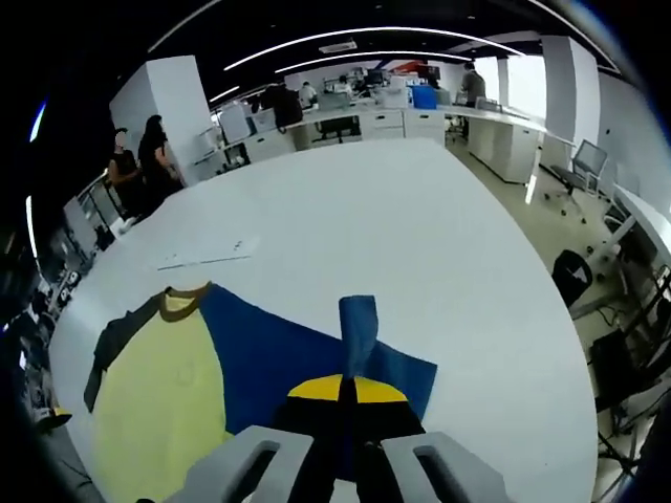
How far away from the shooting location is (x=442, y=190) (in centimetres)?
39.6

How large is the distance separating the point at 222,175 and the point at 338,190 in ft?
2.305

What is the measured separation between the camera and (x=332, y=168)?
22.20 inches

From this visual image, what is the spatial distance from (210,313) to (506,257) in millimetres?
423

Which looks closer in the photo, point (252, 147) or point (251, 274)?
point (251, 274)

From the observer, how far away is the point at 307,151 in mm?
757

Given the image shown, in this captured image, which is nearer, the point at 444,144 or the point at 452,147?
the point at 444,144

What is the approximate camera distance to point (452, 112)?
5.036 ft

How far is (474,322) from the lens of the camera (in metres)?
0.201

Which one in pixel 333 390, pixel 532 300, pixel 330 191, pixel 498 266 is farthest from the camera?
pixel 330 191

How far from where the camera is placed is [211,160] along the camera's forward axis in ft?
7.304

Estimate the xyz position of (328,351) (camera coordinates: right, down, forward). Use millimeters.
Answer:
(-16, 78, 210)

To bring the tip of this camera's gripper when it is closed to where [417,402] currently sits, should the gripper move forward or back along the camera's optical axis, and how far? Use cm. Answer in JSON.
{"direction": "forward", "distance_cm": 2.6}

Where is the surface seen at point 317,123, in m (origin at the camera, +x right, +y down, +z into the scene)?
(-0.377, -2.070, 2.543)

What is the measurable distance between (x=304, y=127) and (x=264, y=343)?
275.6 cm

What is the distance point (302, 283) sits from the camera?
281 millimetres

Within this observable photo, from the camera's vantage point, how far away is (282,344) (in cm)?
22.3

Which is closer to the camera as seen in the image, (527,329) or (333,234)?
(527,329)

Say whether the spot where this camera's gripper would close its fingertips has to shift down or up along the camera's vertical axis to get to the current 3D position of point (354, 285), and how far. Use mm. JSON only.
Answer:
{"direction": "up", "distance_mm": 40}

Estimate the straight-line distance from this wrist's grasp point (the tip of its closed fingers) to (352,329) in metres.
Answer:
0.023

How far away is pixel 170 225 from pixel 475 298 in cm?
83.5

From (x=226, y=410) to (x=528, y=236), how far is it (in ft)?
6.520

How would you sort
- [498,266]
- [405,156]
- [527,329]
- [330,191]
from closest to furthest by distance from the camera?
[527,329] < [498,266] < [330,191] < [405,156]

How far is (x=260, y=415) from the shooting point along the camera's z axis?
16.4cm

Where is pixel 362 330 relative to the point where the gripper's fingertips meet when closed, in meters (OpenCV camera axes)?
(0.000, -0.018, 0.011)

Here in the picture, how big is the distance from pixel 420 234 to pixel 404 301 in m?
0.125

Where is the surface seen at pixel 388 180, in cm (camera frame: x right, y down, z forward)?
(9.7, -20.3, 45.3)
